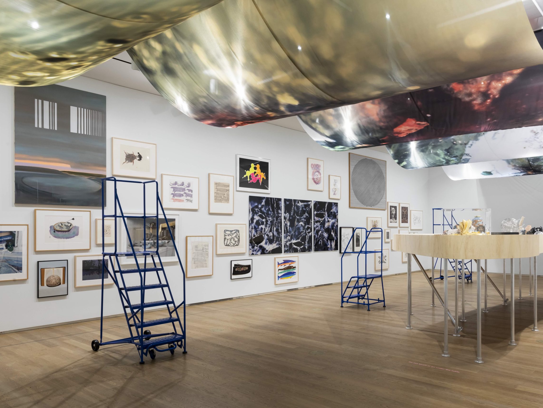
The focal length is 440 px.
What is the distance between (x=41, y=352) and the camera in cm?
457

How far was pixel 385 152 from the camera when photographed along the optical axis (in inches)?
488

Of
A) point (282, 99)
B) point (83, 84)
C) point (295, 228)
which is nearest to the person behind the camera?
point (282, 99)

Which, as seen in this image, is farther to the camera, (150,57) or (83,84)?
(83,84)

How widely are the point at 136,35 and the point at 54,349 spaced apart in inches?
168

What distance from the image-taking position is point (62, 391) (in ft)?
11.3

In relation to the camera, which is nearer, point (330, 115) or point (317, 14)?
point (317, 14)

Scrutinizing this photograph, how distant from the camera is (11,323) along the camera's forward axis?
546 centimetres

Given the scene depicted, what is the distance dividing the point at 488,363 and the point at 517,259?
34.1 ft

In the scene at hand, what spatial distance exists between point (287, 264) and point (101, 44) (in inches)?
313

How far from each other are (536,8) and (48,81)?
256cm

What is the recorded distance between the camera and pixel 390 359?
419cm

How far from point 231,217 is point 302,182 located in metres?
2.23

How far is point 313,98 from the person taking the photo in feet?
8.67

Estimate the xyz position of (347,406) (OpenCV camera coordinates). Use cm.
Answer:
(54, 143, 309)

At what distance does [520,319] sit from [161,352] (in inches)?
191

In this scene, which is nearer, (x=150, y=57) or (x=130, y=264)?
(x=150, y=57)

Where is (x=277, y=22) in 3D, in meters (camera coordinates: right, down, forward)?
(0.03, -0.92, 2.22)

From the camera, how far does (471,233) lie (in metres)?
4.16

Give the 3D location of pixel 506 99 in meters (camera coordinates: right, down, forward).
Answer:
(2.10, -0.94, 3.90)

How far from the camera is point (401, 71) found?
7.46 ft

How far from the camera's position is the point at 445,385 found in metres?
3.47

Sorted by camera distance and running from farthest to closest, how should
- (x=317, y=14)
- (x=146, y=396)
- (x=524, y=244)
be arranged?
(x=524, y=244), (x=146, y=396), (x=317, y=14)
